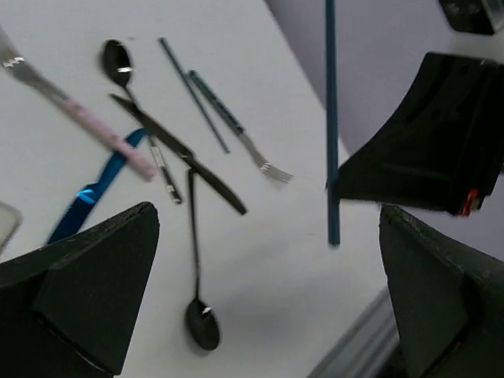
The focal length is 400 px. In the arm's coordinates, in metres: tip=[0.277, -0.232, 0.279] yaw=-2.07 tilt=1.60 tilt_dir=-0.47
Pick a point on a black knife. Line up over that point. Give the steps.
Black knife: pixel (150, 125)
Going straight down, the gripper lands at: (21, 358)
Offset right in the image ≈ 0.030 m
Offset up in the image ≈ 0.265 m
Image right, in the arm's axes = (cos(yaw), sin(yaw)) = (cos(-2.07), sin(-2.07)) = (-0.479, -0.878)
Image up, in the arm's axes = (-sin(yaw), cos(yaw)) = (0.878, -0.479)
Move = offset right · image right + offset up · image up = 0.030 · (-0.479, -0.878) + 0.265 · (0.878, -0.479) = (0.218, -0.153) m
Goal = tip + move = (0.277, -0.232) + (0.218, -0.153) = (0.495, -0.385) m
Length of the move = √(0.218² + (-0.153)²) = 0.266 m
Already lined up (within 0.02 m)? 0.266 ≥ 0.02, so no
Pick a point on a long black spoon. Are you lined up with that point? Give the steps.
Long black spoon: pixel (202, 324)
Going straight down, the gripper lands at: (21, 358)
Offset right in the image ≈ 0.136 m
Offset up in the image ≈ 0.055 m
Image right, in the arm's axes = (cos(yaw), sin(yaw)) = (cos(-2.07), sin(-2.07)) = (-0.479, -0.878)
Image up, in the arm's axes = (-sin(yaw), cos(yaw)) = (0.878, -0.479)
Move = offset right · image right + offset up · image up = 0.136 · (-0.479, -0.878) + 0.055 · (0.878, -0.479) = (-0.017, -0.146) m
Goal = tip + move = (0.277, -0.232) + (-0.017, -0.146) = (0.260, -0.378) m
Length of the move = √((-0.017)² + (-0.146)²) = 0.147 m
Lined up (within 0.02 m)? 0.147 ≥ 0.02, so no
